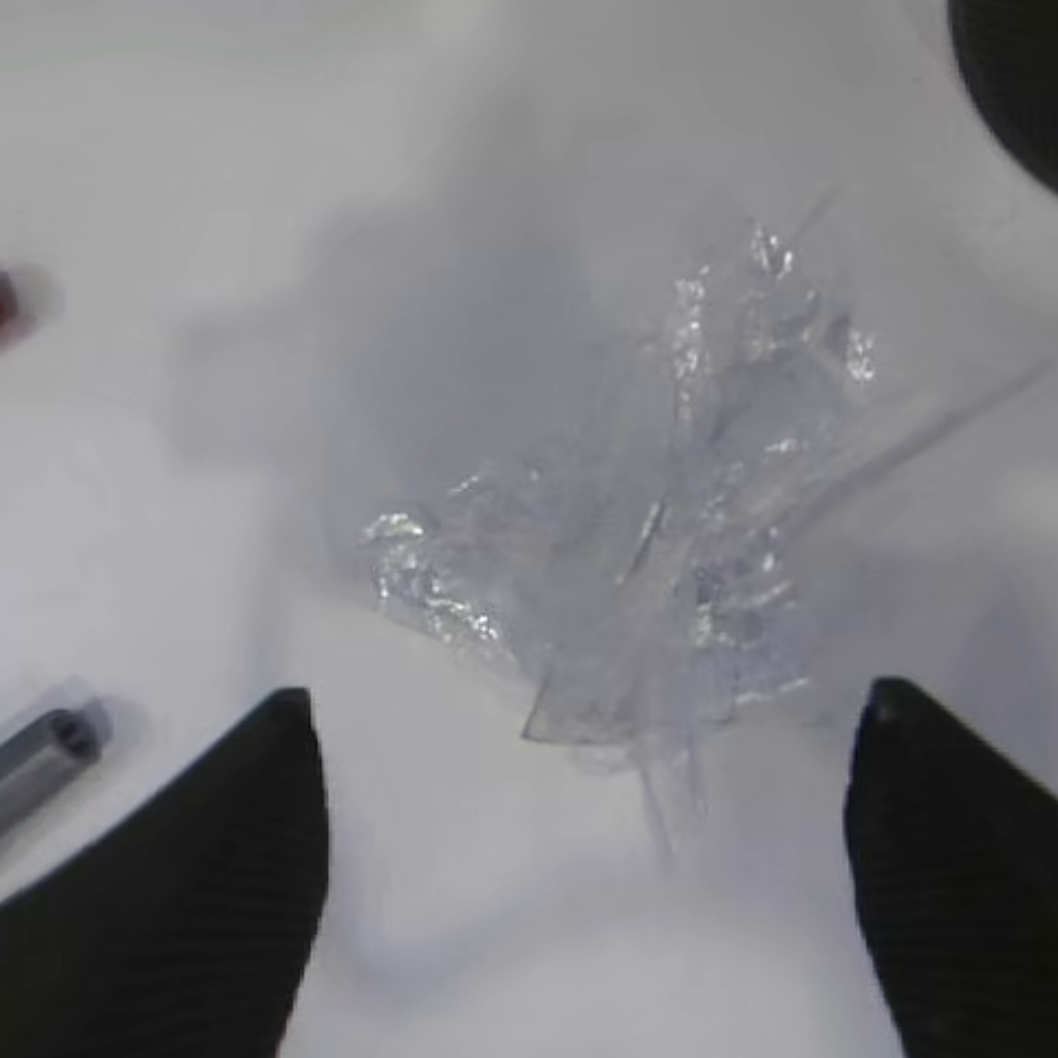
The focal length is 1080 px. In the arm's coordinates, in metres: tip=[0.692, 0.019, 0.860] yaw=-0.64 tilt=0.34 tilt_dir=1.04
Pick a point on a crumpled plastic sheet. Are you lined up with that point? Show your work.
Crumpled plastic sheet: pixel (653, 552)
Going straight down, the gripper lands at: (587, 606)
Offset right in the picture ≈ 0.011 m
Offset up in the picture ≈ 0.009 m
Picture right, in the arm's axes = (cos(yaw), sin(yaw)) = (cos(-0.64), sin(-0.64)) = (0.802, -0.597)
Picture up, in the arm's axes = (-sin(yaw), cos(yaw)) = (0.597, 0.802)
Move = offset right * picture right + offset up * picture up = 0.011 * (0.802, -0.597) + 0.009 * (0.597, 0.802) = (0.014, 0.001) m
Goal = tip + move = (0.692, 0.019) + (0.014, 0.001) = (0.706, 0.020) m
Length of the move = sqrt(0.014^2 + 0.001^2) = 0.014 m
Lined up (within 0.02 m)? 0.014 < 0.02, so yes
